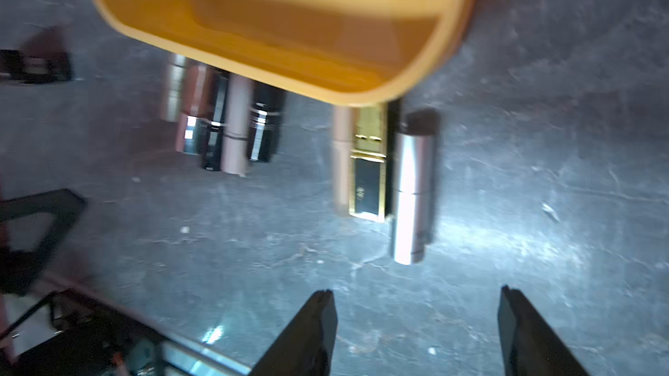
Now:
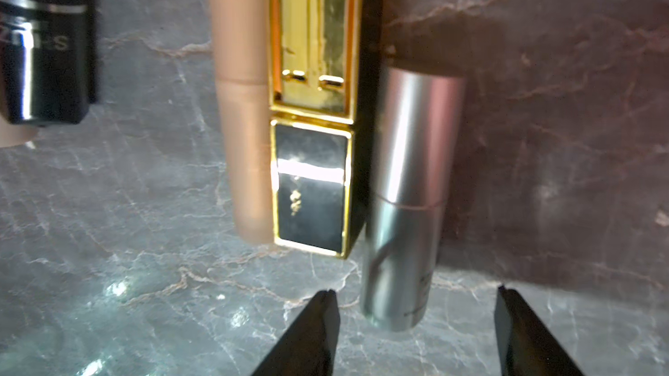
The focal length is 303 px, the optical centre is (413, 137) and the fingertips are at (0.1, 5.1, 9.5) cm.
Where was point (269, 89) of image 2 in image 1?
[352, 143]
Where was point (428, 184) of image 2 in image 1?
[418, 183]
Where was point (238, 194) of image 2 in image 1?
[336, 192]
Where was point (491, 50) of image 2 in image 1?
[447, 123]
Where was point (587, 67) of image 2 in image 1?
[492, 129]
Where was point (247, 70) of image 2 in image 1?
[344, 135]
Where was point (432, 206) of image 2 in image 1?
[421, 194]
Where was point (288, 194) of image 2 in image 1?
[357, 190]
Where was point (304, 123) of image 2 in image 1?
[365, 157]
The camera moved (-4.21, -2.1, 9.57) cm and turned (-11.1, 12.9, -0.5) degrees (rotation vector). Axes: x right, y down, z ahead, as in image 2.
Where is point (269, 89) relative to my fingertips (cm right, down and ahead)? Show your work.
Match in image 1: (352, 143)
Lens distortion: small
Corrected for the turn = (352, 143) rotated by (11.1, -12.9, 0.5) degrees = (275, 81)
Parallax in y = 81 − 89 = -8 px, too small to triangulate
Estimated depth ≈ 7.7 cm
Right of the camera = (x − centre x) × depth ÷ focal length = (269 − 413) × 7.7 ÷ 303 = -3.7 cm
Down from the camera = (y − centre y) × depth ÷ focal length = (89 − 137) × 7.7 ÷ 303 = -1.2 cm
From the fingertips = (right, down, depth) − fingertips = (-3.7, -1.2, 7.7) − (0.1, 5.1, 9.5) = (-3.8, -6.3, -1.8) cm
If I closed now, would that point be between the fingertips? no
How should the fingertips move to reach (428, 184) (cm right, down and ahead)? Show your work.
Match in image 1: (418, 183)
Lens distortion: small
Corrected for the turn = (418, 183) rotated by (11.1, -12.9, 0.5) degrees = (349, 124)
Parallax in x = 349 − 428 = -79 px
Pixels from centre = 349 − 413 = -64 px
Depth = (focal length × move right − pixels from centre × move ahead) ÷ parallax = (303 × (-4.21) − (-64) × 9.57) ÷ (-79) = (-1275.63 − (-612.48)) ÷ (-79) = -663.15 ÷ (-79) = 8.4 cm
Right of the camera = (x − centre x) × depth ÷ focal length = (428 − 413) × 8.4 ÷ 303 = 0.4 cm
Down from the camera = (y − centre y) × depth ÷ focal length = (184 − 137) × 8.4 ÷ 303 = 1.3 cm
From the fingertips = (right, down, depth) − fingertips = (0.4, 1.3, 8.4) − (0.1, 5.1, 9.5) = (0.3, -3.8, -1.1) cm
If I closed now, would that point be between the fingertips? no
